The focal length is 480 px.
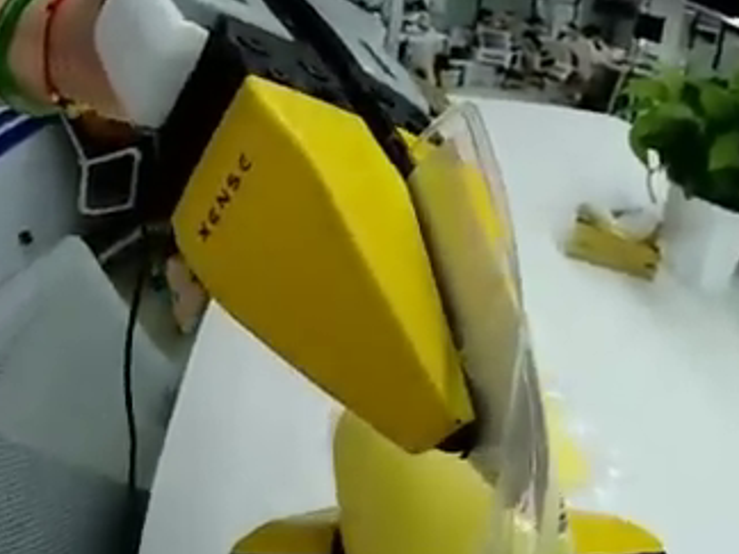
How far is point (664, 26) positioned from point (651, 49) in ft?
1.13

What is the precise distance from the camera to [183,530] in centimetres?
28.9

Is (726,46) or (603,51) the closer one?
(726,46)

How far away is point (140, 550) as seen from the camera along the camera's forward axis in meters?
0.27

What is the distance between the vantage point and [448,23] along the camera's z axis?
17.908 feet

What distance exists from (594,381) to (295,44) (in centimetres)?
43.4

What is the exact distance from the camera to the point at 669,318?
50.9 centimetres

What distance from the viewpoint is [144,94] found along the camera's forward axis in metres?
0.07

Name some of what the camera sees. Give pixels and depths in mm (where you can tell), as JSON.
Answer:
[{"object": "potted plant", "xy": [719, 151], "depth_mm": 441}, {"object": "clear plastic bag", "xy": [514, 333]}]

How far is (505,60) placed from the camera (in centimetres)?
537.4

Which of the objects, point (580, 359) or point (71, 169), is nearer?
point (580, 359)

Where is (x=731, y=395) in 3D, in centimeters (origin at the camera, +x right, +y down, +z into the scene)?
(37.5, 12.3, 39.0)

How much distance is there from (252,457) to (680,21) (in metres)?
5.93

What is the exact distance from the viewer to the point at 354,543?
0.250 feet

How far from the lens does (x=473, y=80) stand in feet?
17.80

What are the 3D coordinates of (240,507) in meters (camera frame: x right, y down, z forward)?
(-0.098, 0.162, 0.309)

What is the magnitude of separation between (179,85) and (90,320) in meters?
0.34

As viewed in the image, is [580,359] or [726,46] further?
[726,46]
